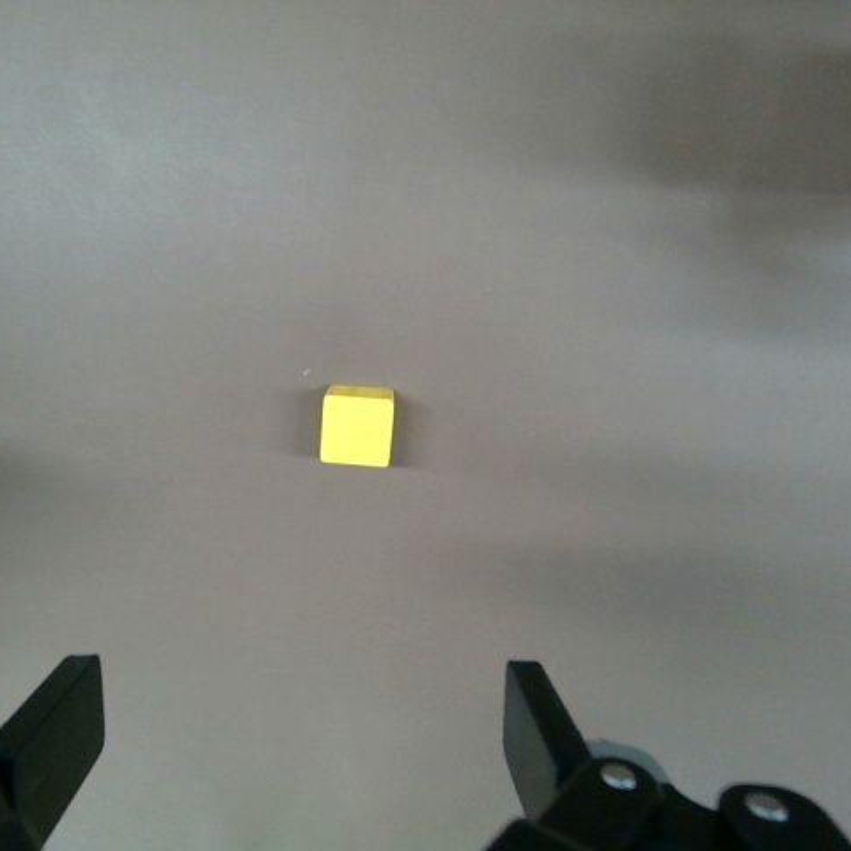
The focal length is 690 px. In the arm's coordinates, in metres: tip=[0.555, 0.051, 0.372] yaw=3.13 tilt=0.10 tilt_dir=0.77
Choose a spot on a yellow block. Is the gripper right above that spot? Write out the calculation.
Yellow block: at (357, 433)
Going straight down, the gripper lands at: (368, 427)
Offset right in the image ≈ -0.007 m
Offset up in the image ≈ -0.004 m
Image right, in the arm's axes = (cos(yaw), sin(yaw)) = (cos(3.13), sin(3.13)) = (-1.000, 0.012)
Image up, in the arm's axes = (-sin(yaw), cos(yaw)) = (-0.012, -1.000)
Move = offset right × image right + offset up × image up = -0.007 × (-1.000, 0.012) + (-0.004) × (-0.012, -1.000) = (0.007, 0.004) m
Target = tip + move = (0.555, 0.051) + (0.007, 0.004) = (0.562, 0.055) m
Length of the move = √(0.007² + 0.004²) = 0.008 m
Lined up (within 0.02 m)? 0.008 < 0.02, so yes
